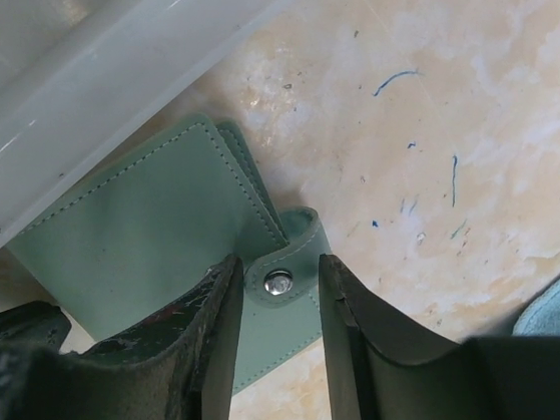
> What's the distance to point (484, 156) from the camera position in cm? Answer in a sentence.
From the viewpoint of this photo, point (484, 156) is 18.1 cm away.
> Point (483, 83) — depth in cm? Answer in a sentence.
The image puts point (483, 83) at a depth of 16.6 cm.
> Which is closer to where the photo was taken from, point (444, 165) or point (174, 338)? Answer in a sentence.
Of point (444, 165) and point (174, 338), the camera is closer to point (174, 338).
> Please tell me the depth of point (148, 238) as seen from the camera. (in cm) Answer in a sentence.
From the lens, point (148, 238) is about 14.3 cm away.
> How much distance separates the camera from point (352, 302) in cm? Answer in a sentence.
Relative to the camera, point (352, 302) sits at a depth of 9.8 cm.
